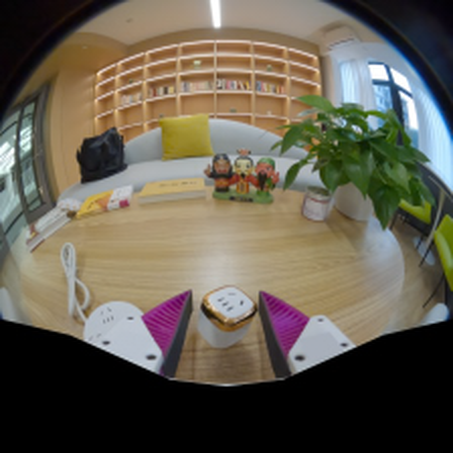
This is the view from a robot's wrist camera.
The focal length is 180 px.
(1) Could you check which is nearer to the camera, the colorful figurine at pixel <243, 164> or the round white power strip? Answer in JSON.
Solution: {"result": "round white power strip"}
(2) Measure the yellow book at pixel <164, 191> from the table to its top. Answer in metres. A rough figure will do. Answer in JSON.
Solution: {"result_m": 0.03}
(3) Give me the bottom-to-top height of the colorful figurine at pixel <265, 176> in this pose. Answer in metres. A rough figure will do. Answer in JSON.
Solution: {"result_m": 0.11}
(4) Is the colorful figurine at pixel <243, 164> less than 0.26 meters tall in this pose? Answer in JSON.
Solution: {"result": true}
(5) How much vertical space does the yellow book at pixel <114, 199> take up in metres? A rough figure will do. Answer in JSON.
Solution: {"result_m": 0.02}
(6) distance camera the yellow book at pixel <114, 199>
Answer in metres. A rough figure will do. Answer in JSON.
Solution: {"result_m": 0.48}
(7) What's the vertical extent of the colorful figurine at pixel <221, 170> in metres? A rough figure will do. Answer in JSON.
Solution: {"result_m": 0.12}
